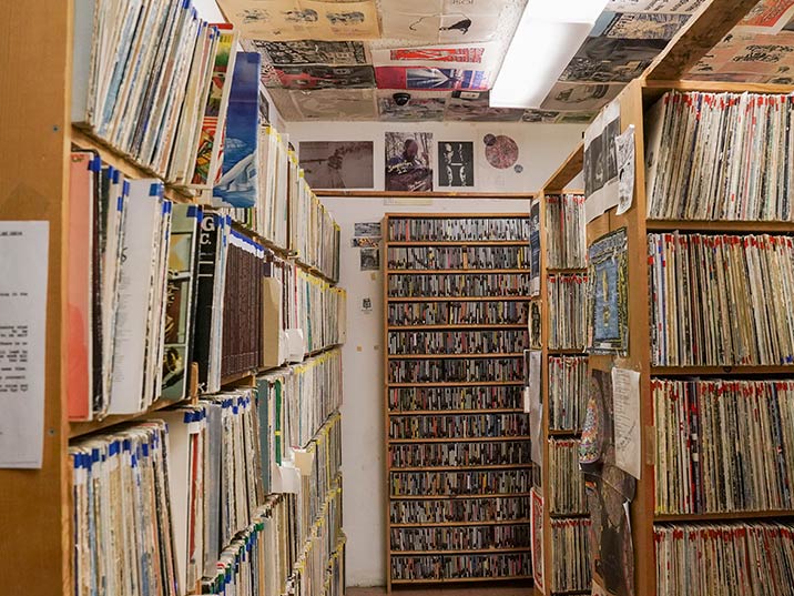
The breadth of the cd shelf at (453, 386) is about 72.4 centimeters.
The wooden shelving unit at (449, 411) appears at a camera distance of 464.0 centimeters.
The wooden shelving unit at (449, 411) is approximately 75.0 centimeters in width.
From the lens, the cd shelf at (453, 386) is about 465.7 centimeters away.
